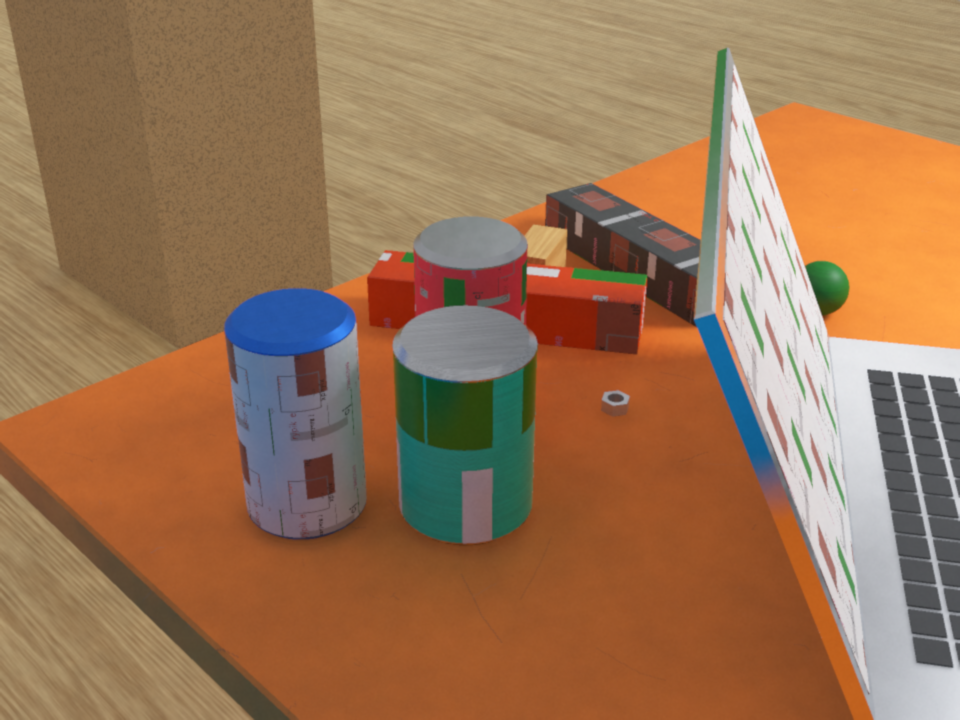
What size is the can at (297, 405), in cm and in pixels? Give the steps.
Actual size: about 13.3 cm
Edges: (286, 289), (311, 538)
Apparent size = sqrt((311 - 286)^2 + (538 - 289)^2) = 250 px
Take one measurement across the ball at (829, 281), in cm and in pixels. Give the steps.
Actual size: about 3.5 cm
Edges: (822, 260), (838, 308)
Apparent size = sqrt((838 - 822)^2 + (308 - 260)^2) = 51 px
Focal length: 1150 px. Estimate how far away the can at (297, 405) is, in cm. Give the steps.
Distance = focal length * actual size / apparent size = 1150 * 13.3 / 250 = 61.2 cm
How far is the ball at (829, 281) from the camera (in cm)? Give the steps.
Distance = focal length * actual size / apparent size = 1150 * 3.5 / 51 = 78.9 cm
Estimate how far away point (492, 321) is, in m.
0.60
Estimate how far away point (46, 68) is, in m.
2.18
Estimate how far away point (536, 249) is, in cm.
84.5
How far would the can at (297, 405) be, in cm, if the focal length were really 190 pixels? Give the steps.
Distance = focal length * actual size / apparent size = 190 * 13.3 / 250 = 10.1 cm
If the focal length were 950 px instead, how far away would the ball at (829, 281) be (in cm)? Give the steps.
Distance = focal length * actual size / apparent size = 950 * 3.5 / 51 = 65.2 cm
